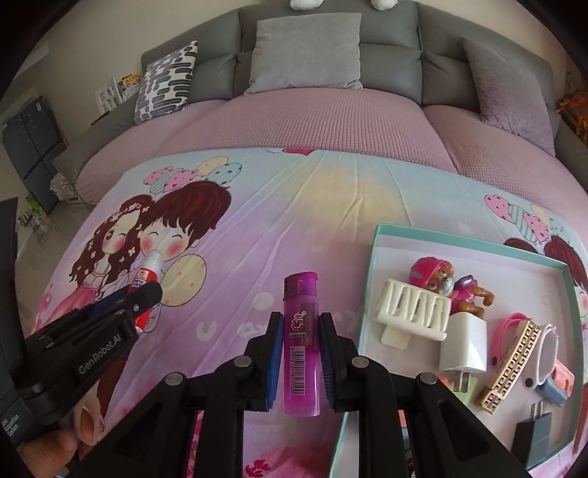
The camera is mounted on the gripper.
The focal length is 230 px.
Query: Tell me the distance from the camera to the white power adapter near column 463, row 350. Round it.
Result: approx. 11cm
